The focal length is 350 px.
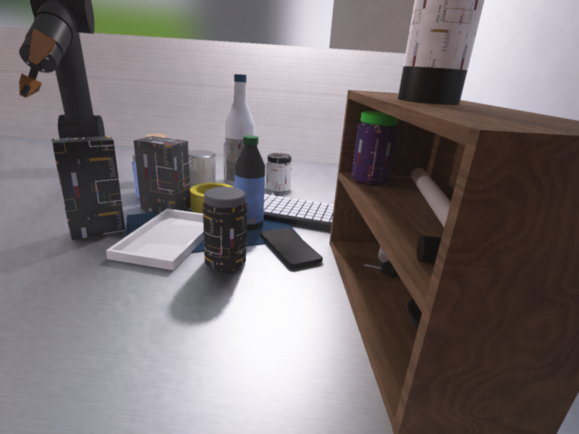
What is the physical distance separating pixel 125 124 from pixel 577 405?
146.7cm

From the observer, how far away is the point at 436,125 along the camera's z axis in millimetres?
284

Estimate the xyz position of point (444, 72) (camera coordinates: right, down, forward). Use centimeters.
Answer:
(17.9, -16.8, 41.0)

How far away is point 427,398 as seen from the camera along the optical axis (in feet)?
1.046

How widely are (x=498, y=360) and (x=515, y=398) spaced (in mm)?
56

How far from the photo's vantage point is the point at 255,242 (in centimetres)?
69.5

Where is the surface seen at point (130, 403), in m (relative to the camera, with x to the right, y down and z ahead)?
(-0.161, 0.190, 0.358)

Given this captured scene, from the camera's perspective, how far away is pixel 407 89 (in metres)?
0.437

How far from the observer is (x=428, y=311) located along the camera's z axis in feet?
0.932

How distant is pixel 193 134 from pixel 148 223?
2.383 ft

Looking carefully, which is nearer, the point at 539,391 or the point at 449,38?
the point at 539,391

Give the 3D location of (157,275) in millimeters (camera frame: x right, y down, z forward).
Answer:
(-215, 95, 573)

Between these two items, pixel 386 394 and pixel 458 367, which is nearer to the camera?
pixel 458 367

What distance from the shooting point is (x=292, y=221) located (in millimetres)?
784

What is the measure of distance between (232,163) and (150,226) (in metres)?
0.285

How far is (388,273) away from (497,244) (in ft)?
1.120

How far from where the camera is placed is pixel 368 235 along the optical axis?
2.303ft

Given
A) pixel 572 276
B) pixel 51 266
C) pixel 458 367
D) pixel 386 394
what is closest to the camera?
pixel 572 276

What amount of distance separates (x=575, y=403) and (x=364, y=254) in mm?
347

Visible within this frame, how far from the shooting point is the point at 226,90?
4.187ft

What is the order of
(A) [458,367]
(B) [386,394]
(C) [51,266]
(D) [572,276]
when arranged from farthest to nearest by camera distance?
1. (C) [51,266]
2. (B) [386,394]
3. (A) [458,367]
4. (D) [572,276]

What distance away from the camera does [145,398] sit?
1.195ft

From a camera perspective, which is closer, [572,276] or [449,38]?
[572,276]
